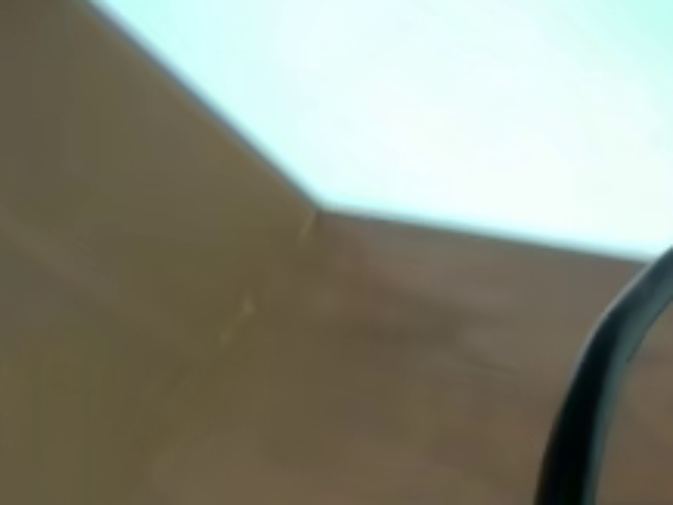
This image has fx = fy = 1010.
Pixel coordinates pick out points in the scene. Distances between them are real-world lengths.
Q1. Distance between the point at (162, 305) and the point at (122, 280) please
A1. 5.1 cm

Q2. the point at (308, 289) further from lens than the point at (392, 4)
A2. Yep

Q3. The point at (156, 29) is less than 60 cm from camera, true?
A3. Nope

